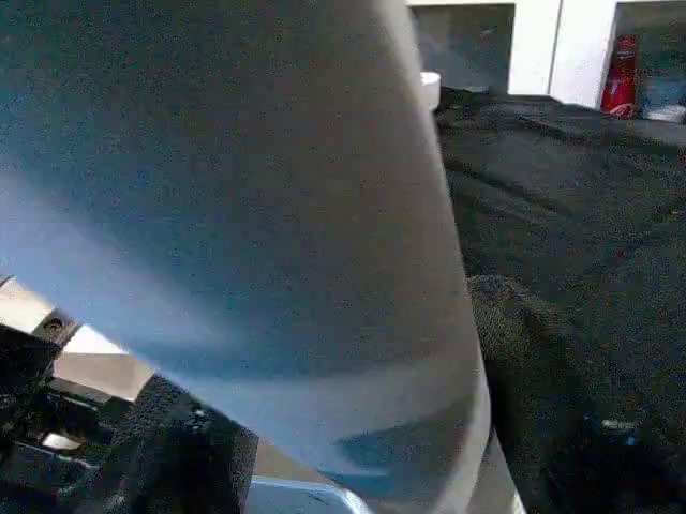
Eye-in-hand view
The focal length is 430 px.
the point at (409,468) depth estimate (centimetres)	7.5
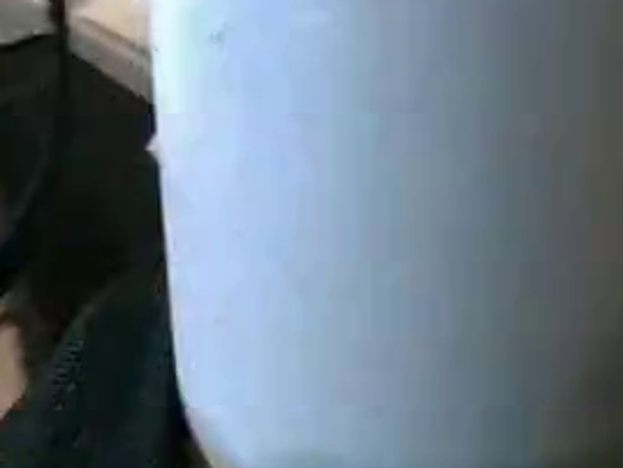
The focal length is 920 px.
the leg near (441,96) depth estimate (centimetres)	5.5
